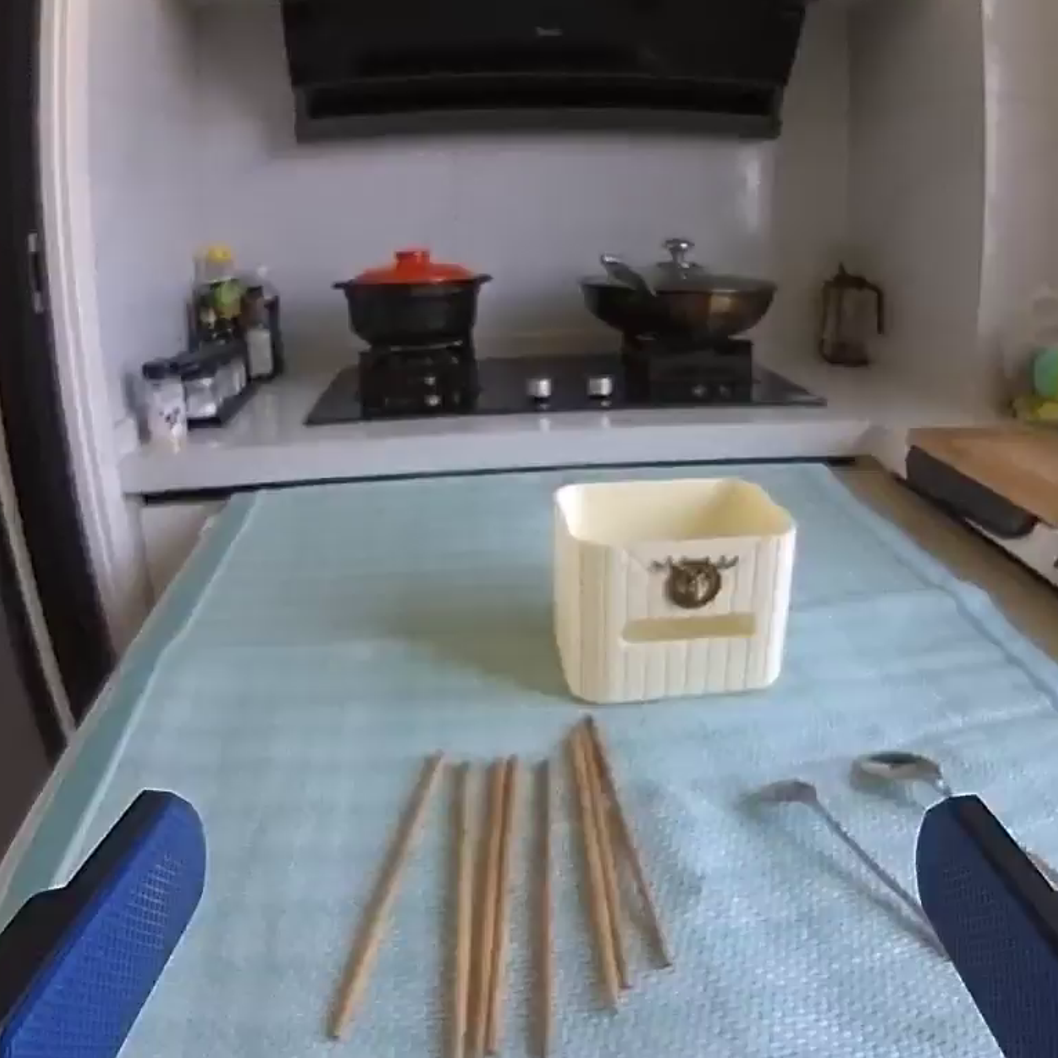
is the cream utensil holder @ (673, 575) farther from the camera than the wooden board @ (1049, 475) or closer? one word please closer
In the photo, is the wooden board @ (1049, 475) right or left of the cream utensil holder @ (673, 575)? right
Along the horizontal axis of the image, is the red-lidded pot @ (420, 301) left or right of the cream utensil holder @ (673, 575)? left
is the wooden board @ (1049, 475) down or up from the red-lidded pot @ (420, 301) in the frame down
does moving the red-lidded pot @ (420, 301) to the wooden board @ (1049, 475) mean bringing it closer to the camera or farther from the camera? closer
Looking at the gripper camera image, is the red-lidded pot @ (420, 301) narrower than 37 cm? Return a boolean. true
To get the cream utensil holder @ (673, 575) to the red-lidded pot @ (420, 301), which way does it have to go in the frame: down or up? up
